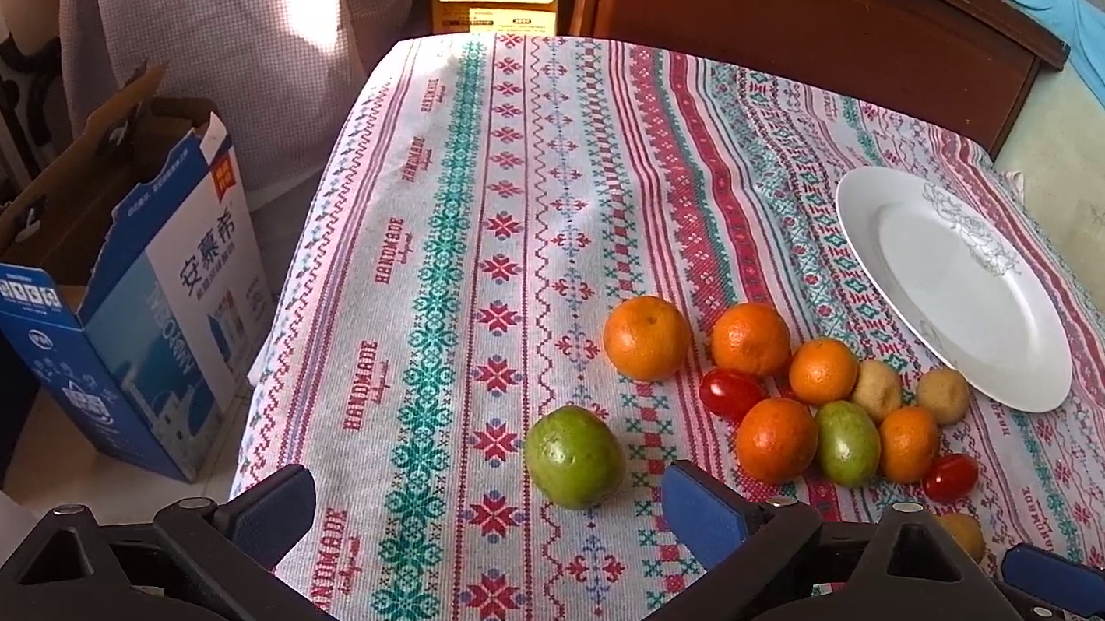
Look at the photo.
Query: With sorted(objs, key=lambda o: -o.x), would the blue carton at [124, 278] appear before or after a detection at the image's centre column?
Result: after
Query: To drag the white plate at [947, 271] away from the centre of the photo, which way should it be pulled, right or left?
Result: right
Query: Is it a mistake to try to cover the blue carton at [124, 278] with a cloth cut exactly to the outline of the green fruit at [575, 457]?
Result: yes
